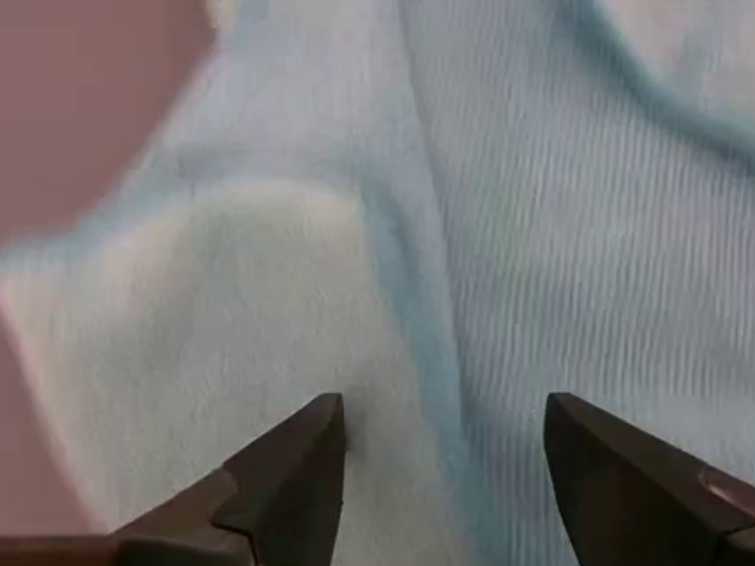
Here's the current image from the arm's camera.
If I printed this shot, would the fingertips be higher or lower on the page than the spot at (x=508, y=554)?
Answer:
higher
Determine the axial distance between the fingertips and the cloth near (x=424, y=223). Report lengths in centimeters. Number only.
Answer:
3.3
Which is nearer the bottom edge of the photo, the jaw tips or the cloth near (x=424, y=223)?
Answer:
the jaw tips
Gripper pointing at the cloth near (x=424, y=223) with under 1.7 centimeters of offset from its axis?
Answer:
nope
